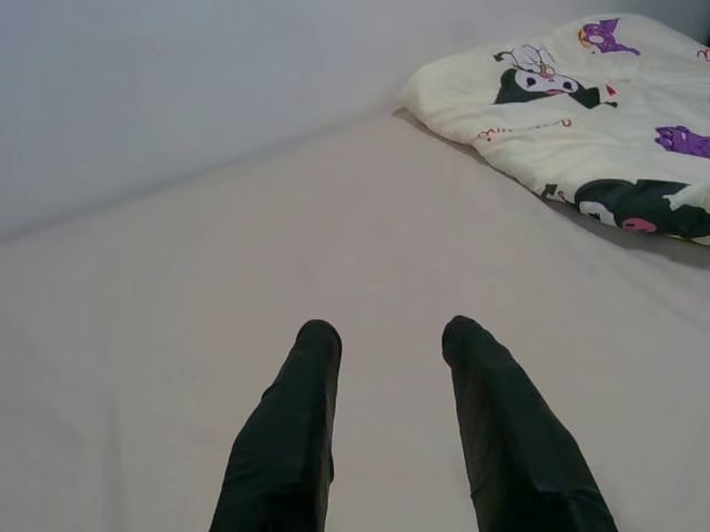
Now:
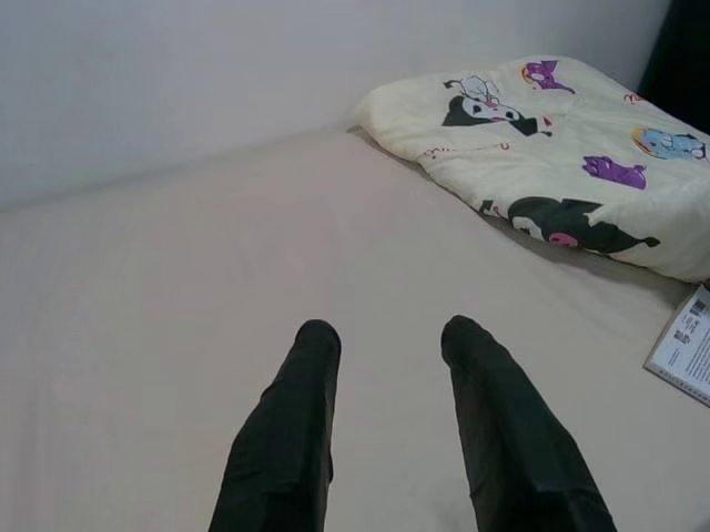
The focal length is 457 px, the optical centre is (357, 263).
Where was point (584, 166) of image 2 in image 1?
[656, 139]
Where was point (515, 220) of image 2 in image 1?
[582, 204]
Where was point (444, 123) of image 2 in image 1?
[497, 101]
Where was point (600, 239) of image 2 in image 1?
[683, 224]
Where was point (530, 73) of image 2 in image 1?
[588, 36]
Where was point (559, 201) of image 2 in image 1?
[633, 182]
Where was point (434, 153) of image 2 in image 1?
[489, 135]
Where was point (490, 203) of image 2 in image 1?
[554, 187]
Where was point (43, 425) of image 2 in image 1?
[123, 438]
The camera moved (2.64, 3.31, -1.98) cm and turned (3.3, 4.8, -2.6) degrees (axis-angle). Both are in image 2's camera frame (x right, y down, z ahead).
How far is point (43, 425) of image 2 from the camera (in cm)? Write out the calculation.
Same point in image 1: (123, 438)
Lens distortion: small
With the camera's turn undone = (123, 438) rotated by (-3.3, -4.8, 2.6) degrees = (57, 466)
Parallax in y = 466 − 425 = 41 px
Pixels from centre = 466 − 263 = 203 px
Depth = (focal length × move down − pixels from centre × move ahead) ÷ parallax = (457 × 3.31 − 203 × (-1.98)) ÷ 41 = (1512.67 − (-401.94)) ÷ 41 = 1914.61 ÷ 41 = 46.7 cm
